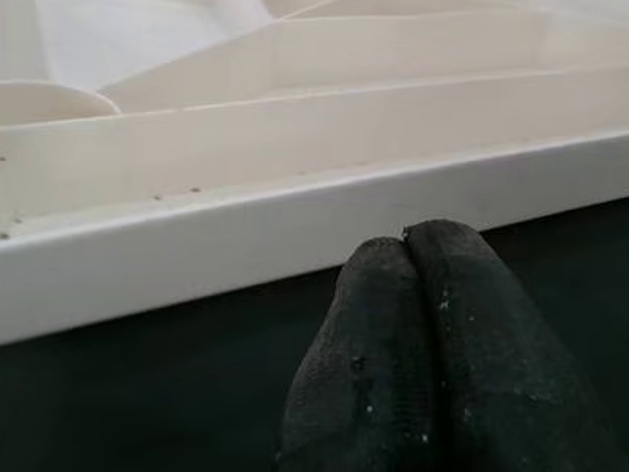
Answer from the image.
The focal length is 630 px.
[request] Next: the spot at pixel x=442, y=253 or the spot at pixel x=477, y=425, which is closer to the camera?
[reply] the spot at pixel x=477, y=425
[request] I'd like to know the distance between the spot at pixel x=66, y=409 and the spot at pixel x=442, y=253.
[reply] about 0.108 m
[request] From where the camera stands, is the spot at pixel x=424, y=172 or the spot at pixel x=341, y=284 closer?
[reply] the spot at pixel x=341, y=284
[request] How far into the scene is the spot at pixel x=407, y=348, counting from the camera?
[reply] about 0.069 m
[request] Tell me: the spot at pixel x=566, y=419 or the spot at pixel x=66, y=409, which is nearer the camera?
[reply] the spot at pixel x=566, y=419
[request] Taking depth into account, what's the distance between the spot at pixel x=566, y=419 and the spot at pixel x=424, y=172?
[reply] about 0.120 m
